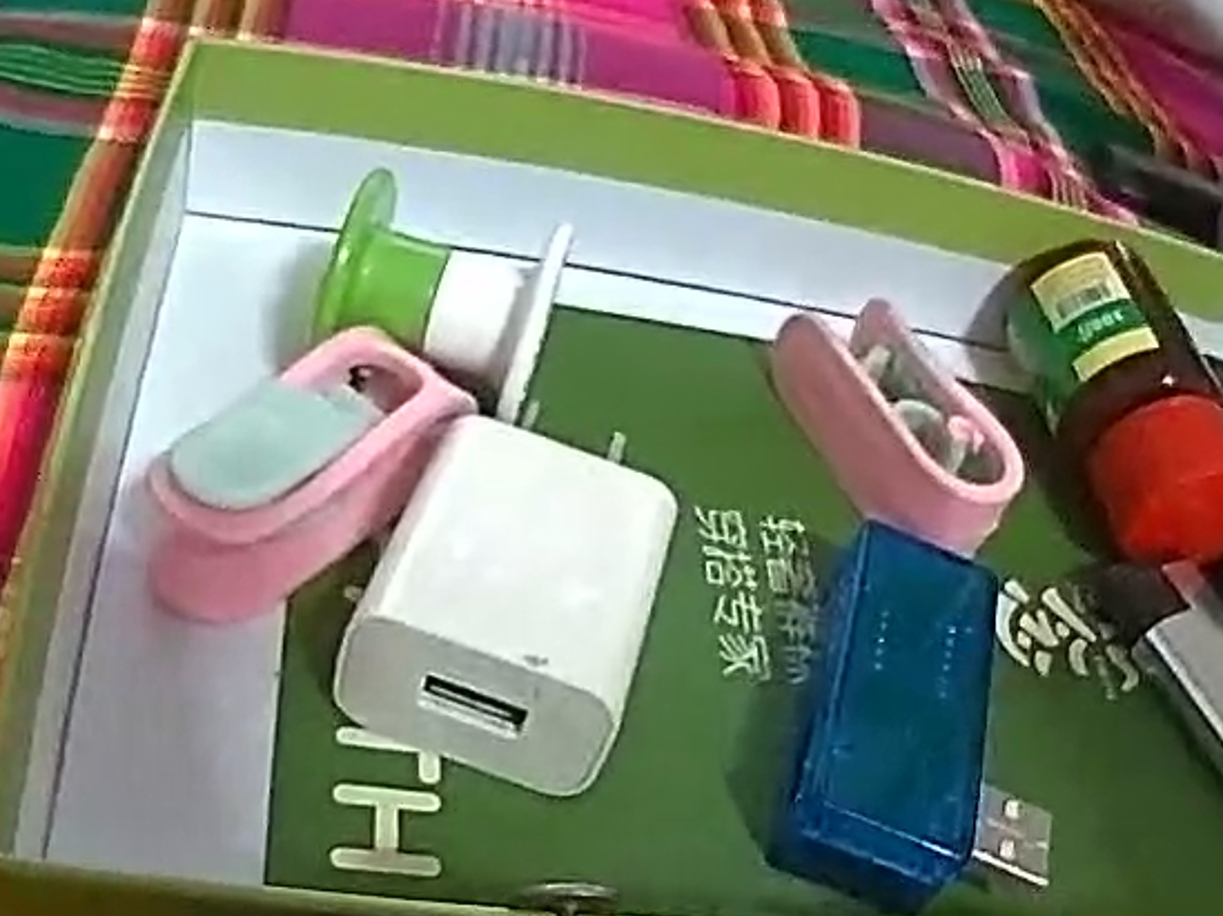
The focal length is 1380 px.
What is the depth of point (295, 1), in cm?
27.2
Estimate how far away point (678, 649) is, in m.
0.18
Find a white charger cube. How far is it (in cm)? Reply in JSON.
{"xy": [491, 640], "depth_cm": 15.2}
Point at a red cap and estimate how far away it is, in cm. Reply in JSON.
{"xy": [1172, 471], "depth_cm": 20.2}
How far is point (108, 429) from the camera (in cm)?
16.6
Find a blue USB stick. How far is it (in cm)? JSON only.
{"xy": [887, 812], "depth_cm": 15.8}
